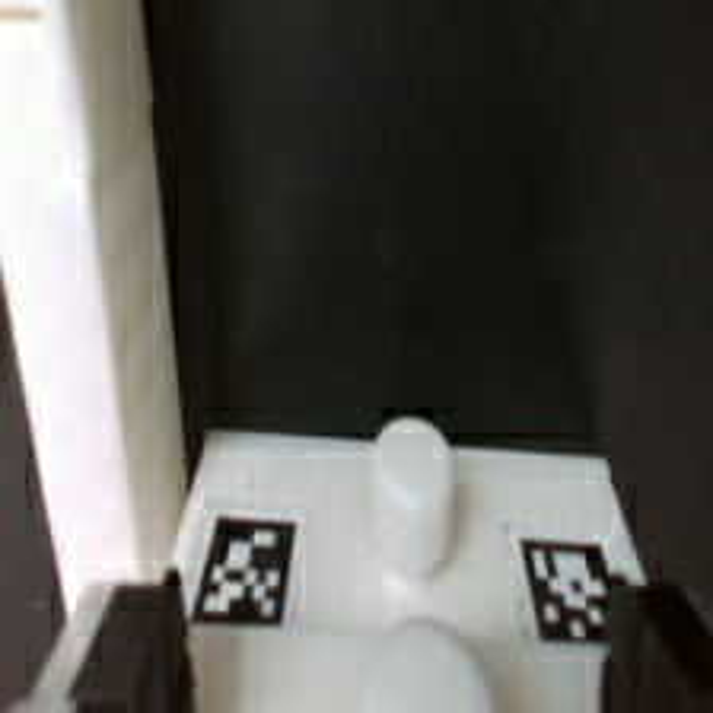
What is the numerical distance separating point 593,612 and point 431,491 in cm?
4.2

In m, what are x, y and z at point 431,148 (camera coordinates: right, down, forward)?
(0.017, -0.027, 0.119)

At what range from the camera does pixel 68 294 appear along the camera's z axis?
100 mm

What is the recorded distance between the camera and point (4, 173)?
0.093 m

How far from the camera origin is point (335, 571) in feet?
0.337

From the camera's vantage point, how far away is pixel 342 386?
13.7 centimetres

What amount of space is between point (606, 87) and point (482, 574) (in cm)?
6.8

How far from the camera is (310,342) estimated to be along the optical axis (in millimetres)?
134

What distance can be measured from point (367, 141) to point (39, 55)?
0.215 feet

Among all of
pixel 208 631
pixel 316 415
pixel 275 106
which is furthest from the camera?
pixel 316 415

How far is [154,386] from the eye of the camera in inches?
4.93

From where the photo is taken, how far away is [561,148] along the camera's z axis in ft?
0.387

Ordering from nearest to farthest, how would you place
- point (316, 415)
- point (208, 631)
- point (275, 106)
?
point (208, 631) → point (275, 106) → point (316, 415)

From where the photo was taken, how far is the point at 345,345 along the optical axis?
13.4cm

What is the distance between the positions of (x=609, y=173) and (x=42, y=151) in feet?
0.394

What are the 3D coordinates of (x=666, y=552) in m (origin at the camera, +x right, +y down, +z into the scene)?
(0.090, 0.033, 0.149)

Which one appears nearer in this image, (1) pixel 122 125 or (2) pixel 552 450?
(1) pixel 122 125

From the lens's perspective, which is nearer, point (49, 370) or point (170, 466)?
point (49, 370)

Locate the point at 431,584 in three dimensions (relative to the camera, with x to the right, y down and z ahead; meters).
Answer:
(0.015, 0.027, 0.105)

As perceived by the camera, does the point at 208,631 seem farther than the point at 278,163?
No

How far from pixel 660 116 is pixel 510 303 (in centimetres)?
4.0

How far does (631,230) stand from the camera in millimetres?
123

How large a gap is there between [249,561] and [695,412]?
0.388 ft
